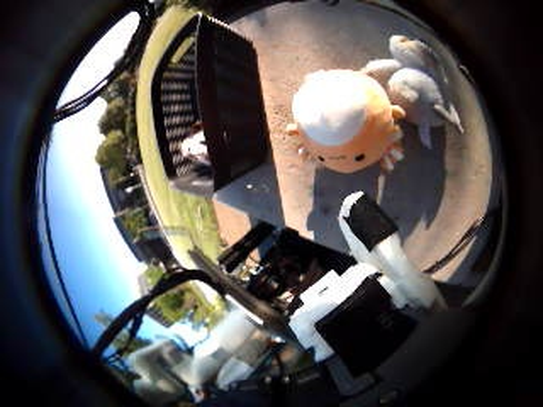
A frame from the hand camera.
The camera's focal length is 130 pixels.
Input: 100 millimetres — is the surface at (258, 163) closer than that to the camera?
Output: no
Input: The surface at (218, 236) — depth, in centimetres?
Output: 210.6 centimetres
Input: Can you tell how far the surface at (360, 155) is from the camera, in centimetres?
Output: 10.9 centimetres
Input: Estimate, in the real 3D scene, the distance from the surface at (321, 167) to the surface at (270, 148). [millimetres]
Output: 109 millimetres
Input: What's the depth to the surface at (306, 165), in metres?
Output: 0.230 metres
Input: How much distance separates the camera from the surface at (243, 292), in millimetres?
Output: 309 millimetres
